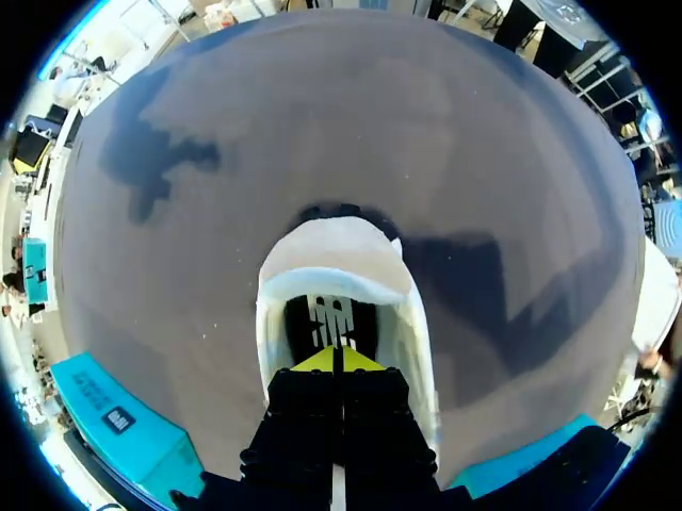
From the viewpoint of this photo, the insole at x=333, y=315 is one hundred twenty-three millimetres away.
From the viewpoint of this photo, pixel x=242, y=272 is one hundred eighty-four millimetres away.
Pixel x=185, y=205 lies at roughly one hundred eighty-five millimetres from the camera.
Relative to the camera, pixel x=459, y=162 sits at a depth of one hundred sixty-eight millimetres.
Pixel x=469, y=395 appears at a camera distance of one hundred seventy-six millimetres.
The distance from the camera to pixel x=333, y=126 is one hundred seventy-four millimetres.
